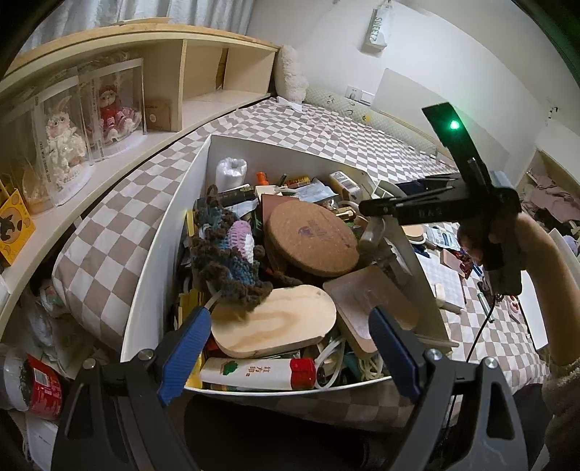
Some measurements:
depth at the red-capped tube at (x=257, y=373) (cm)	12.4
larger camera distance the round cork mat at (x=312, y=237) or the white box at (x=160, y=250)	round cork mat
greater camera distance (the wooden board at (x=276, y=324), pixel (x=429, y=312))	pixel (x=429, y=312)
